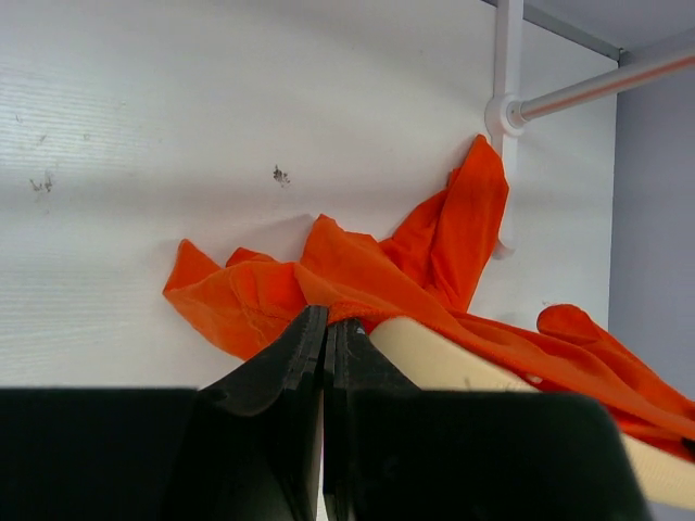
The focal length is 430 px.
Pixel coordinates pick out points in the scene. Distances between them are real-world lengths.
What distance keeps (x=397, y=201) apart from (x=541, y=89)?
320mm

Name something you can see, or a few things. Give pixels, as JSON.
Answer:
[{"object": "t-shirt", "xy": [348, 271]}]

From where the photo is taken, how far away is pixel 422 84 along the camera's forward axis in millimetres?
510

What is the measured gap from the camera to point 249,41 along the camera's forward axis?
0.401m

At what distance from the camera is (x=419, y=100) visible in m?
0.509

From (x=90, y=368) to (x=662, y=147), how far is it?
0.884 metres

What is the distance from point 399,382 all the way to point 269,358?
0.098 ft

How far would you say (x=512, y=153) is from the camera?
22.32 inches

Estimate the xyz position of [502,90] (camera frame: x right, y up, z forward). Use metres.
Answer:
(0.211, 0.234, 0.558)

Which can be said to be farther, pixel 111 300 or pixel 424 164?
pixel 424 164

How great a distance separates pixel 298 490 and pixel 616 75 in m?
0.516

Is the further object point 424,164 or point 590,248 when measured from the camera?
point 590,248

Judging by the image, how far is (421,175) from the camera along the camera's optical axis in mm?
515

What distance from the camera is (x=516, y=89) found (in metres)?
0.564

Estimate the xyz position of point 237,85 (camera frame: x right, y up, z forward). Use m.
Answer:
(-0.100, 0.171, 0.398)

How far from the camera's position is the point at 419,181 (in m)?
0.515

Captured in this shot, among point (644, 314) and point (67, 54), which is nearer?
point (67, 54)

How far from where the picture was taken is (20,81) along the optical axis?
1.035ft
